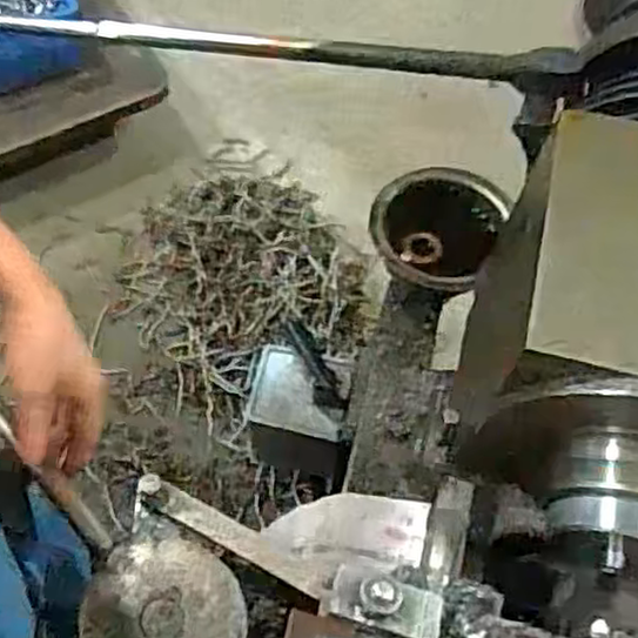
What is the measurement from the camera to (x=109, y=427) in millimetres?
1495

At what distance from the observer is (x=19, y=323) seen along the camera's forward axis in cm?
49.0

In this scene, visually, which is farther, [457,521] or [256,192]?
[256,192]

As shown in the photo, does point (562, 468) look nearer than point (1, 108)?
Yes

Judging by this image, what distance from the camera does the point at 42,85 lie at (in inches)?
63.30

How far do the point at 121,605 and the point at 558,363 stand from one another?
0.934 ft

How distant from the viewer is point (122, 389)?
152.0 cm

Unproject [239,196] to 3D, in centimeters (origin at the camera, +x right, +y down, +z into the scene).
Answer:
(-16.9, -25.0, 165.2)

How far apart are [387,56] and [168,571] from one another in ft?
1.42

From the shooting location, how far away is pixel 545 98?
2.176 ft

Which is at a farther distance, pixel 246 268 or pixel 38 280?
pixel 246 268

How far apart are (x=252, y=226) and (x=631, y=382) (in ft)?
3.95

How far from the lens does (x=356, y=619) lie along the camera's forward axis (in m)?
0.41

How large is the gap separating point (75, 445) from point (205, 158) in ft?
4.55

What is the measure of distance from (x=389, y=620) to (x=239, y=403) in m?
1.09

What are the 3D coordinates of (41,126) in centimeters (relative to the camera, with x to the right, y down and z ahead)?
(-58.4, -40.8, 162.7)

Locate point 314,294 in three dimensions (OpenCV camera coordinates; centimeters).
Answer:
(-1.6, -4.5, 150.5)

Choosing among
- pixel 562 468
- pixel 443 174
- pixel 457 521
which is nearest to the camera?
pixel 562 468

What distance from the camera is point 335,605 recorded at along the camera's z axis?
1.371ft

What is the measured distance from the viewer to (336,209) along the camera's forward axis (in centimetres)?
187.7

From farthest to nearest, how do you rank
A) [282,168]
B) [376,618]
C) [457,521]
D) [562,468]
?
1. [282,168]
2. [457,521]
3. [562,468]
4. [376,618]

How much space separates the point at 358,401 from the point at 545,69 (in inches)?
12.58

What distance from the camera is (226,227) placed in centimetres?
161.5
